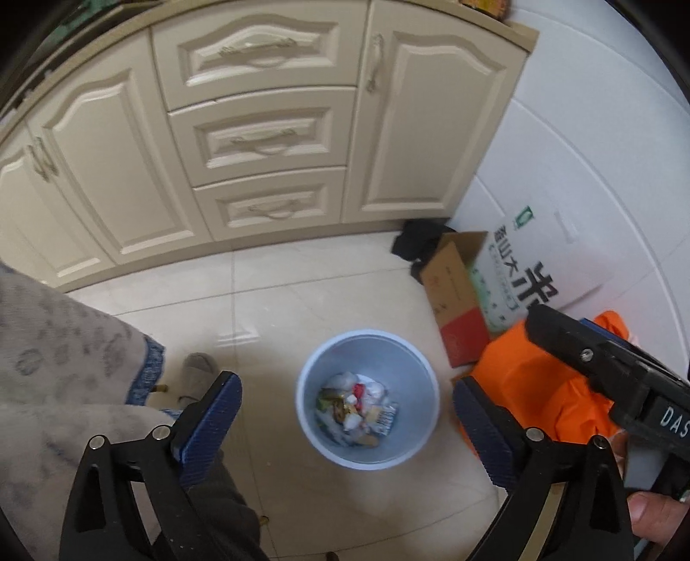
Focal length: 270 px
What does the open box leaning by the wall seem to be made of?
Cardboard

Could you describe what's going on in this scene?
This looks like a kitchen, seen from above, with cream cabinets and drawers along the back and shiny pale tiles on the floor. A light blue bin with rubbish in it sits in the middle, between black gripper jaws with dark blue pads. On the right are a cardboard box, a white bag with Chinese writing and something bright orange, and a patterned cloth hangs on the left.

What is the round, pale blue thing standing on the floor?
It's an open bin with some rubbish in the bottom.

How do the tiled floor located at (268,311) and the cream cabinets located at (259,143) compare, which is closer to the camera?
The cream cabinets

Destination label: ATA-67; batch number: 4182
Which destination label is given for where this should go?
The destination label is ATA-67.

